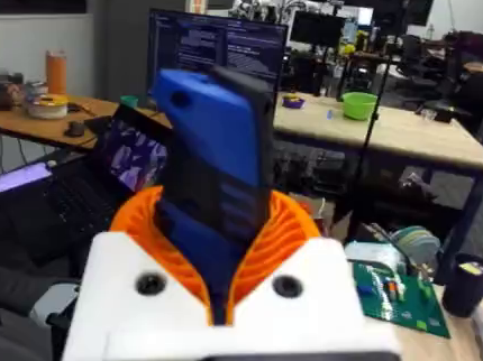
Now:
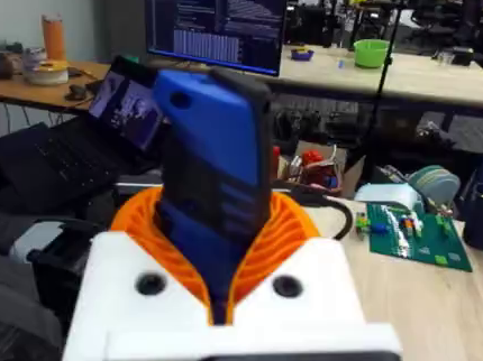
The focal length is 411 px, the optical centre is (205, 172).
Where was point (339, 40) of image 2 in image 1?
[328, 86]
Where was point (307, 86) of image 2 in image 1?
[297, 135]
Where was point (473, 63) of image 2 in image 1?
[453, 120]
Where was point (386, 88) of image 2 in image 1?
[373, 140]
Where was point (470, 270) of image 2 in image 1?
[448, 337]
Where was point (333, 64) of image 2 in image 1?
[322, 114]
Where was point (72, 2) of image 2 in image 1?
[75, 40]
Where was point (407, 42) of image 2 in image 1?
[391, 91]
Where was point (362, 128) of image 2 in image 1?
[348, 175]
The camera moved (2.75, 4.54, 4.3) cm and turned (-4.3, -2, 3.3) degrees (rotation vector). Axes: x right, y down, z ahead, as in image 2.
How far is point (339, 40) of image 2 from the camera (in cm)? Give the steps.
Match in image 1: (328, 86)
Lens distortion: small
With the camera's turn undone = (328, 86) rotated by (4.3, 2, -3.3) degrees = (340, 44)
Shift in y = 44 - 40 = 4 px, too small to triangulate
Depth by eye ~ 456.9 cm
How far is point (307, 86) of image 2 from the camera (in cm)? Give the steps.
Match in image 1: (297, 135)
Lens distortion: small
With the camera's turn undone = (297, 135) rotated by (4.3, 2, -3.3) degrees = (310, 97)
Shift in y = 97 - 86 = 11 px
Pixels from centre = 97 - 172 = -75 px
Depth = (focal length * move down - pixels from centre * move ahead) / shift = (411 * 4.54 - (-75) * 4.3) / 11 = (1865.94 - (-322.5)) / 11 = 2188.44 / 11 = 198.9 cm
